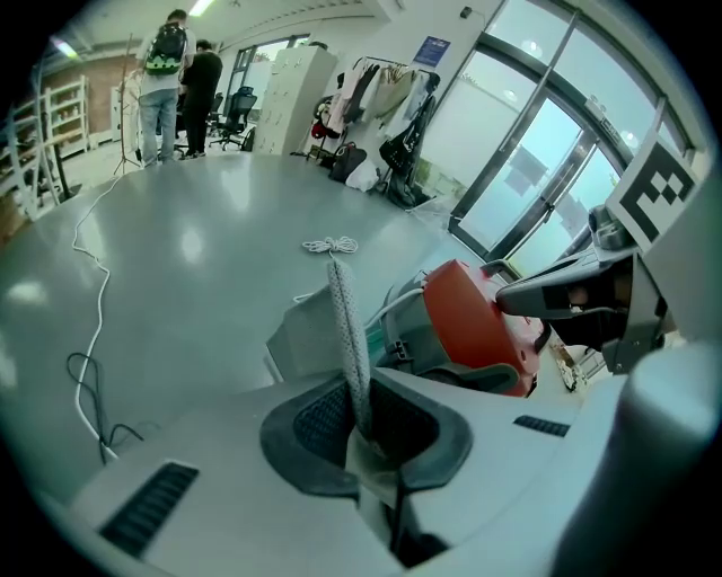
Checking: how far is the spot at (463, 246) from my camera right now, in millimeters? 2123 mm
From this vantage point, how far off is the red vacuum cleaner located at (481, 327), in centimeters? 14.2 cm
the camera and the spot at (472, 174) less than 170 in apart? Yes
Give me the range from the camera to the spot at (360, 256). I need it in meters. 0.892 m
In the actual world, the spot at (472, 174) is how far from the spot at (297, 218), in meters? 2.266 m
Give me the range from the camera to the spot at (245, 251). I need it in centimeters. 59.9 cm
